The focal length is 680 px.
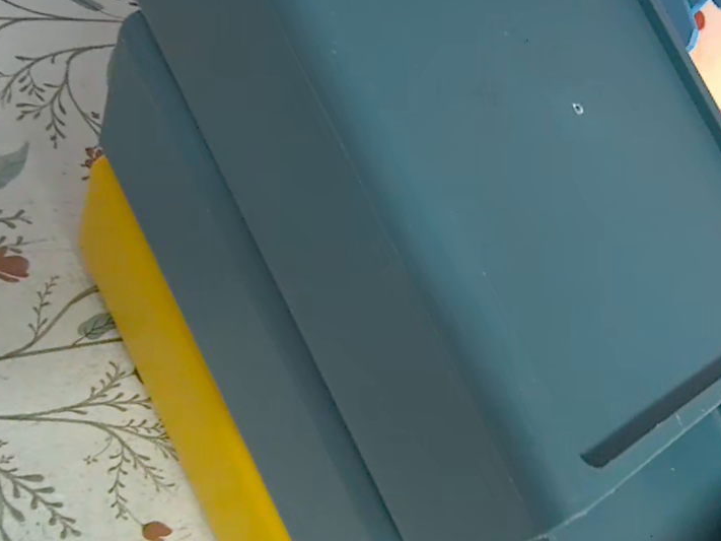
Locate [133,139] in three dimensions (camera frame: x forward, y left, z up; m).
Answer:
(0.282, 0.076, 0.040)

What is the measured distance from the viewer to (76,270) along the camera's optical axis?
376 mm

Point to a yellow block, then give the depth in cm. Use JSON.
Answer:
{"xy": [188, 398], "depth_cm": 30.4}

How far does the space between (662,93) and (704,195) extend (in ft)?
0.14

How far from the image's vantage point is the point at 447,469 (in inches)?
6.88

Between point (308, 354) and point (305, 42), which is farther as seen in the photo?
point (308, 354)

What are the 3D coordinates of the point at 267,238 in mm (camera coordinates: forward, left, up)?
(224, 26, 7)

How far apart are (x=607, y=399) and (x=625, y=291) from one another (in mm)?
39

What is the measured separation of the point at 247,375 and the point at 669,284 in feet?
0.49

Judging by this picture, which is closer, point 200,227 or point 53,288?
point 200,227

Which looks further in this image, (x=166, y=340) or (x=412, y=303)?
(x=166, y=340)

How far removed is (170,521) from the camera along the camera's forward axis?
33.0cm

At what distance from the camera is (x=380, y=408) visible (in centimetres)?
19.4

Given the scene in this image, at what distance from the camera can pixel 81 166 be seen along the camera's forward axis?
0.40 metres

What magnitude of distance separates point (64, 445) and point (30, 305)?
6.5 cm

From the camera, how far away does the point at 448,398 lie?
0.17 metres

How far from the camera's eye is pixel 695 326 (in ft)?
0.67

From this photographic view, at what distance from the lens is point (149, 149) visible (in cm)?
27.2
